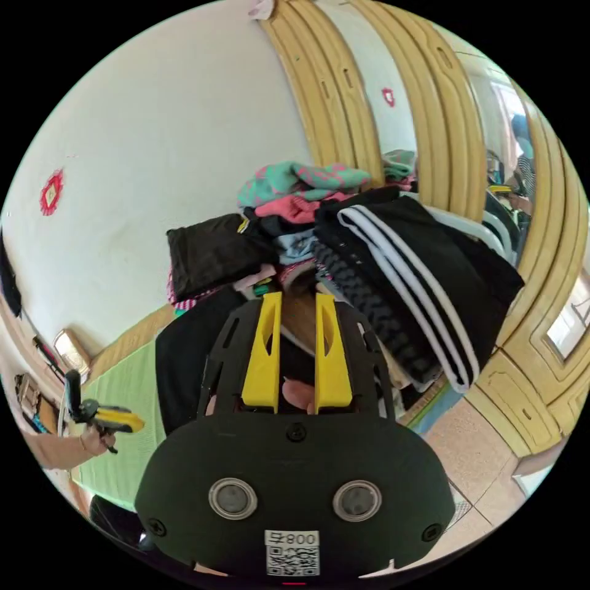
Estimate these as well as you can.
The point at (236, 421) appears at a camera distance of 0.047 m.
The straight-line distance between the point at (236, 421) and the point at (335, 228) is 0.225 m.
The depth of the point at (281, 427) is 0.046 m.
The additional distance from the camera to the point at (225, 310), beyond the point at (397, 252), is 0.071 m.
